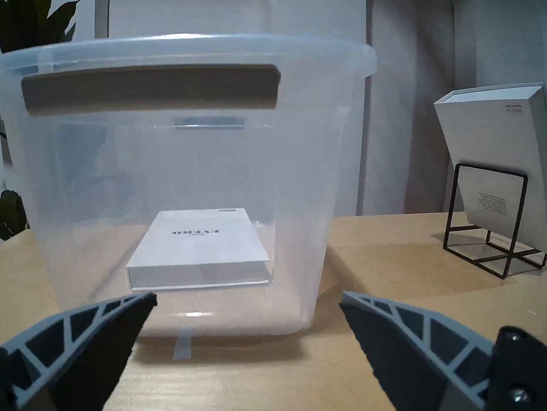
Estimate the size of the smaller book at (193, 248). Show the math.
Physical size ≈ 9.9 cm
Edges: (134, 251), (262, 245)
Apparent size = √((262 − 134)² + (251 − 245)²) = 128 px
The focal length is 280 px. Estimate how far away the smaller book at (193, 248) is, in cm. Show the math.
Depth = focal length × physical size ÷ apparent size = 280 × 9.9 ÷ 128 = 21.7 cm
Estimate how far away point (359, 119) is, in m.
1.417
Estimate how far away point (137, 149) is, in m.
0.187
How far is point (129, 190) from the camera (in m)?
0.197
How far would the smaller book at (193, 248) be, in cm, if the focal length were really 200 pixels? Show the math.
Depth = focal length × physical size ÷ apparent size = 200 × 9.9 ÷ 128 = 15.5 cm
